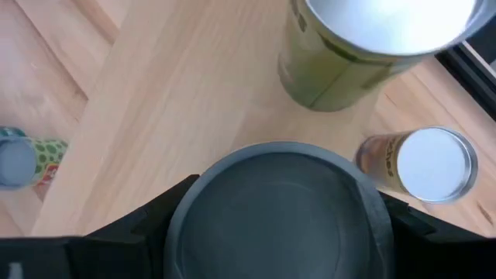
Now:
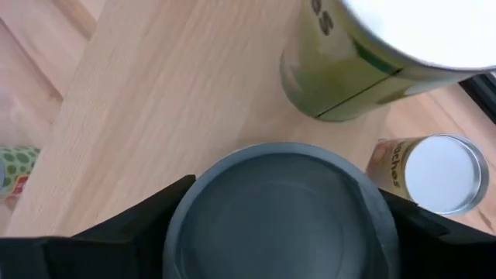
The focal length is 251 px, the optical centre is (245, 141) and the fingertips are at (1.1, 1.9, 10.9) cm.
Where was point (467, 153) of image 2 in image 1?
[457, 143]
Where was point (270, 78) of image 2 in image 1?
[270, 72]
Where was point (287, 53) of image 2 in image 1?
[283, 50]
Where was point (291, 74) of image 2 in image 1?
[286, 70]
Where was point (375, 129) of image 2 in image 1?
[365, 118]
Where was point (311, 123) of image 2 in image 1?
[306, 113]
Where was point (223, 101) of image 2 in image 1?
[228, 95]
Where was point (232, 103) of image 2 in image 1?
[235, 97]
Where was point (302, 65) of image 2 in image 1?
[292, 60]
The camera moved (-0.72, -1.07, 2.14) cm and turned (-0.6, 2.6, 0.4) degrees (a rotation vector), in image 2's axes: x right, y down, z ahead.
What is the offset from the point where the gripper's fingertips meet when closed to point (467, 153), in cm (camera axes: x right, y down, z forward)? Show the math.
In image 1: (457, 143)
Lens distortion: small
Without the rotation = (457, 143) rotated by (0.6, -2.6, -0.4) degrees = (438, 139)
Shift in x = 438 − 467 = -29 px
Pixels from centre = 438 − 245 = 193 px
Depth = (focal length × move right − pixels from centre × move ahead) / shift = (251 × (-0.72) − 193 × 2.14) / (-29) = (-180.72 − 413.02) / (-29) = -593.74 / (-29) = 20.5 cm
Right of the camera ≈ 18.4 cm
Down from the camera ≈ 1.0 cm
Offset = (right, down, depth) − fingertips = (18.4, 1.0, 20.5) − (1.1, 1.9, 10.9) = (17.3, -0.9, 9.6) cm
Would closing now pinch that exact spot? no
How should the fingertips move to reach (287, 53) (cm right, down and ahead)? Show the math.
In image 1: (283, 50)
Lens distortion: small
Without the rotation = (283, 50) rotated by (0.6, -2.6, -0.4) degrees = (271, 47)
Shift in x = 271 − 287 = -16 px
Pixels from centre = 271 − 245 = 26 px
Depth = (focal length × move right − pixels from centre × move ahead) / shift = (251 × (-0.72) − 26 × 2.14) / (-16) = (-180.72 − 55.64) / (-16) = -236.36 / (-16) = 14.8 cm
Right of the camera = (x − centre x) × depth / focal length = (287 − 245) × 14.8 / 251 = 2.5 cm
Down from the camera = (y − centre y) × depth / focal length = (53 − 141) × 14.8 / 251 = -5.2 cm
Offset = (right, down, depth) − fingertips = (2.5, -5.2, 14.8) − (1.1, 1.9, 10.9) = (1.4, -7.1, 3.9) cm
Would closing now pinch that exact spot? no
